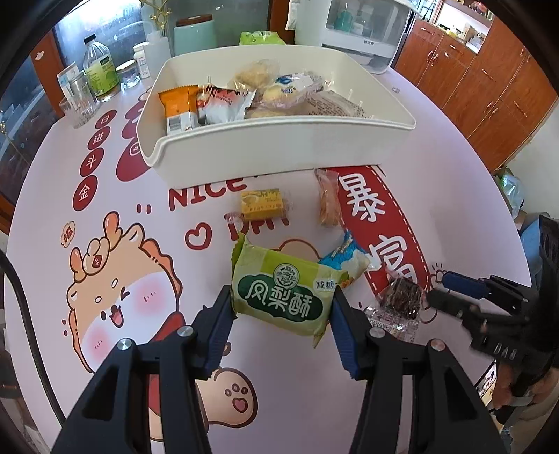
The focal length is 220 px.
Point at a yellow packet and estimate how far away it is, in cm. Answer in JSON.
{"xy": [262, 204], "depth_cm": 20.9}
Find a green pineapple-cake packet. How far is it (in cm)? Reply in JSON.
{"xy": [281, 287], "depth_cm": 11.0}
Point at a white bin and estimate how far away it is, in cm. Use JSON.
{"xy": [279, 147], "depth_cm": 20.1}
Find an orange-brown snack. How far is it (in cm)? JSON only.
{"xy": [328, 202], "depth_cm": 21.7}
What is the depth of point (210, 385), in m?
0.156
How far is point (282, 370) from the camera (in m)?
0.169
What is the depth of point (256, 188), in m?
0.239
